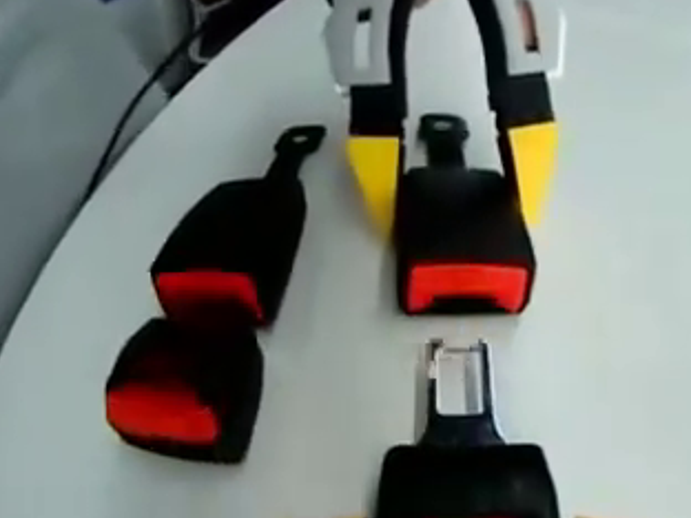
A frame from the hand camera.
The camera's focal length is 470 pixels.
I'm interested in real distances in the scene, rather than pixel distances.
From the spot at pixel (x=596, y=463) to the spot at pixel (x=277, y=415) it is 11 cm.
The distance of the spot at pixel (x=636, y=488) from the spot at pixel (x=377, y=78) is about 18 cm.
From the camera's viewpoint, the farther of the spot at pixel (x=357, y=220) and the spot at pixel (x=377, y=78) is the spot at pixel (x=357, y=220).
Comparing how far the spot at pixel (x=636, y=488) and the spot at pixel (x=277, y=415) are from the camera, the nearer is the spot at pixel (x=636, y=488).
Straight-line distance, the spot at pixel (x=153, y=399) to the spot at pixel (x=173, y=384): 1 cm.
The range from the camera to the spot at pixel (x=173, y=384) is 14 cm.
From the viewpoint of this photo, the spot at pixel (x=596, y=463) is 13 cm away.
